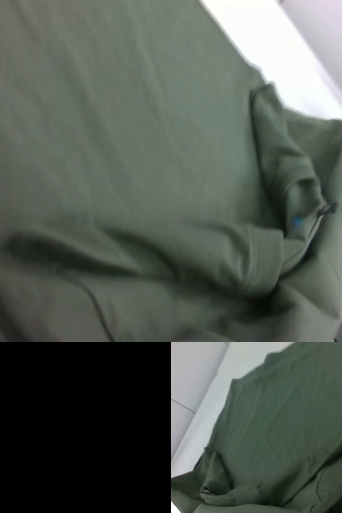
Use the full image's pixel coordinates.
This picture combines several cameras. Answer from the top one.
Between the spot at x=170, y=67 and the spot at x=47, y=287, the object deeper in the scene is the spot at x=170, y=67.
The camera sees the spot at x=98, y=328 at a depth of 22.8 cm.
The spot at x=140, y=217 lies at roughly 28.7 cm from the camera.
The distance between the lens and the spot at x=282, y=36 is 77.8 cm.
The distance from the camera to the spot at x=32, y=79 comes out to 28.7 cm.
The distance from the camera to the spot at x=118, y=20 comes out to 41.0 cm.
